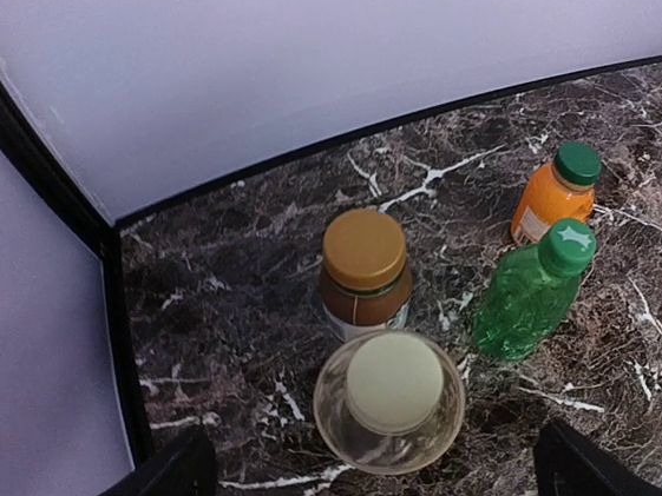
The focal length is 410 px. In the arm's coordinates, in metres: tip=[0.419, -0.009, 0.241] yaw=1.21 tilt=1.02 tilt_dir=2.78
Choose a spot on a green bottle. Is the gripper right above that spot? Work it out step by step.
Green bottle: at (531, 295)
Where the gripper would land: (377, 459)
Gap right in the image ~ 0.096 m
Gap up in the image ~ 0.093 m
Image right, in the arm's axes = (cos(yaw), sin(yaw)) = (cos(1.21), sin(1.21)) = (0.353, 0.936)
Image up, in the arm's axes = (-sin(yaw), cos(yaw)) = (-0.936, 0.353)
Move = gap right * image right + gap up * image up = 0.096 * (0.353, 0.936) + 0.093 * (-0.936, 0.353) = (-0.053, 0.123) m
New position = tip + move = (0.419, -0.009) + (-0.053, 0.123) = (0.366, 0.114) m
Length of the move = sqrt((-0.053)**2 + 0.123**2) = 0.134 m
Lined up (within 0.02 m)? 0.134 >= 0.02, so no
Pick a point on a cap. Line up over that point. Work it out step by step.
Cap: at (568, 245)
Where the gripper would land: (377, 459)
Gap right in the image ~ 0.105 m
Gap up in the image ~ 0.101 m
Image right, in the arm's axes = (cos(yaw), sin(yaw)) = (cos(1.21), sin(1.21)) = (0.353, 0.936)
Image up, in the arm's axes = (-sin(yaw), cos(yaw)) = (-0.936, 0.353)
Move = gap right * image right + gap up * image up = 0.105 * (0.353, 0.936) + 0.101 * (-0.936, 0.353) = (-0.057, 0.134) m
New position = tip + move = (0.419, -0.009) + (-0.057, 0.134) = (0.362, 0.125) m
Length of the move = sqrt((-0.057)**2 + 0.134**2) = 0.146 m
Already lined up (within 0.02 m)? 0.146 >= 0.02, so no
